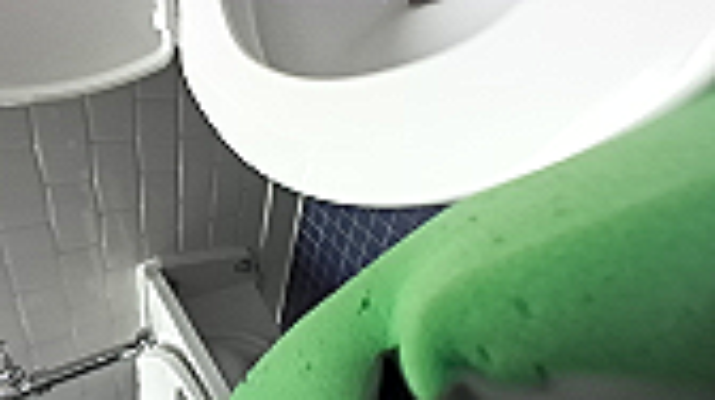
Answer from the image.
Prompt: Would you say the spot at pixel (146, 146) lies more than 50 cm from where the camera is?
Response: yes

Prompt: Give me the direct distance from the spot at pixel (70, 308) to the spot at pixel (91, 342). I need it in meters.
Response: 0.121 m

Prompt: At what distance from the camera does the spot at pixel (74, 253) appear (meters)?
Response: 0.751 m

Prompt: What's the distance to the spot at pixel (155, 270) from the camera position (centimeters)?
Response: 86.4 cm

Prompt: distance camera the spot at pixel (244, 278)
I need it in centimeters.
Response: 104.1 cm

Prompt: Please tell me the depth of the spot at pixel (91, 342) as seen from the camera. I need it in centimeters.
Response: 87.0 cm

